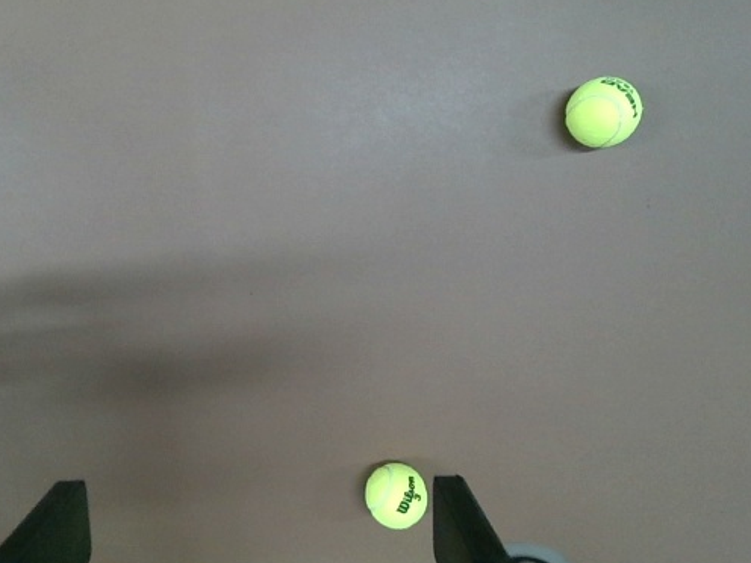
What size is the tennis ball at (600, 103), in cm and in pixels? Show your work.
Actual span ~ 6.4 cm
Edges: (593, 81), (614, 144)
Apparent span = sqrt((614 - 593)**2 + (144 - 81)**2) = 66 px
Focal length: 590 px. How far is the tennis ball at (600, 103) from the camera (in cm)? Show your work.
Depth = focal length * actual span / apparent span = 590 * 6.4 / 66 = 57.2 cm
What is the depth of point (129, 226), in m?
0.643
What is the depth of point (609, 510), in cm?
67.7
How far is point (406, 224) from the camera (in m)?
0.628
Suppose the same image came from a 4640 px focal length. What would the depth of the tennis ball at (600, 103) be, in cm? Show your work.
Depth = focal length * actual span / apparent span = 4640 * 6.4 / 66 = 449.9 cm
